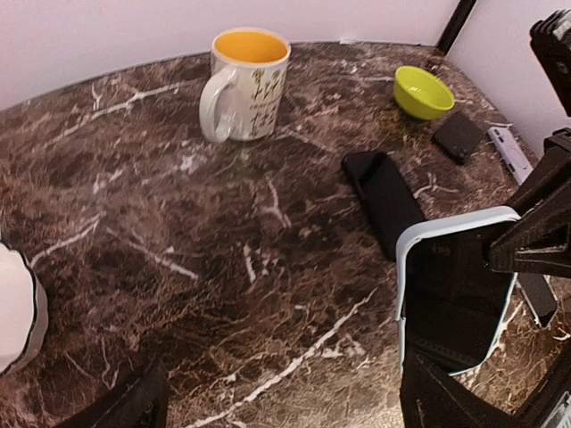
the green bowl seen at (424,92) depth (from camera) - 19.1in
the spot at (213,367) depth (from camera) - 9.8in
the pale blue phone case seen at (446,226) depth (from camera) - 5.2in
